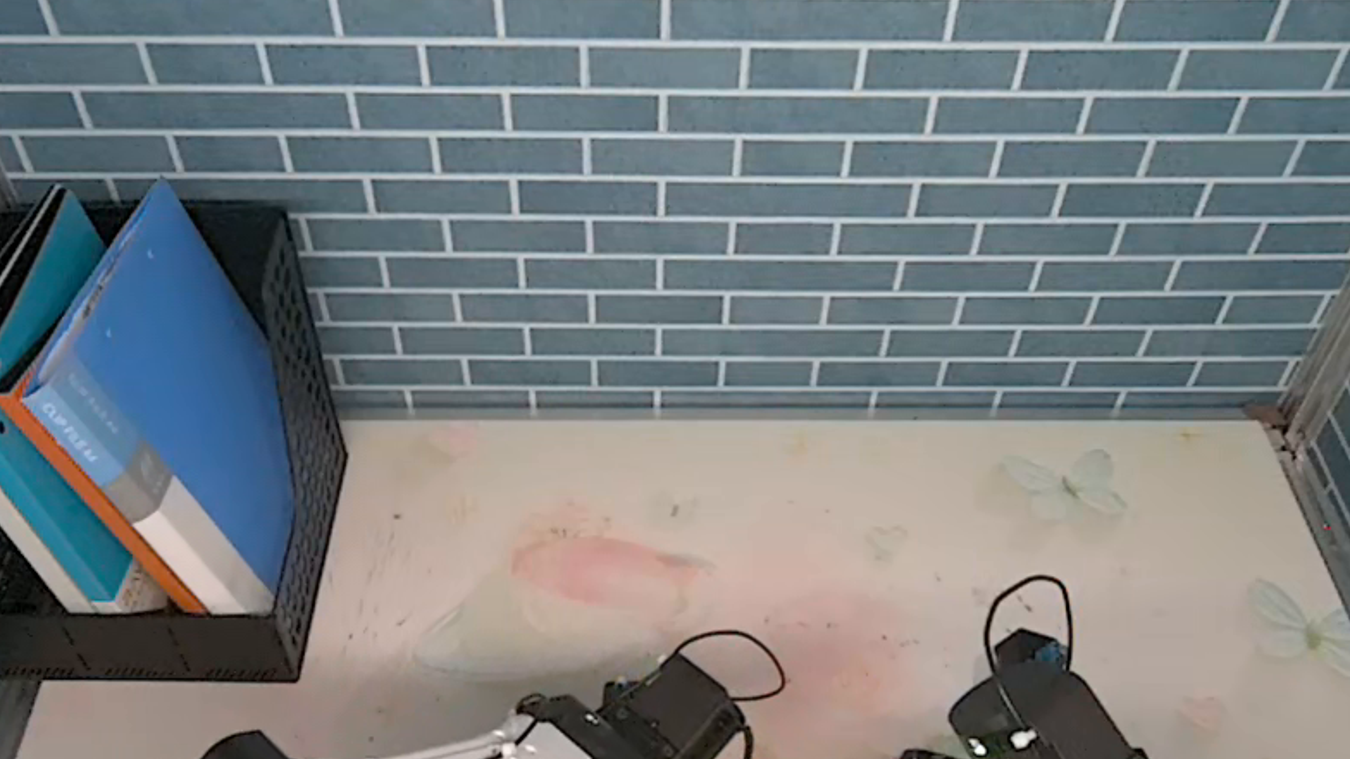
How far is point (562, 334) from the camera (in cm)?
120.4
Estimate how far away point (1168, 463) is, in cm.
123.1
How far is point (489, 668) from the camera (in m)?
1.064
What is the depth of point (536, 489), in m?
1.185
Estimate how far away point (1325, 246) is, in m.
1.130
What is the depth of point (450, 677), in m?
1.057
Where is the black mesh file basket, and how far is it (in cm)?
(11, 611), 105.3 cm
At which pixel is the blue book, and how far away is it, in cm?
(169, 381), 102.3 cm
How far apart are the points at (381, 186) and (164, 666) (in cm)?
43.8
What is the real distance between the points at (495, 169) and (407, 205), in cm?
8.7
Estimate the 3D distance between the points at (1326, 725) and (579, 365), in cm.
72.6
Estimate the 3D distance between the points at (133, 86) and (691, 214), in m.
0.460
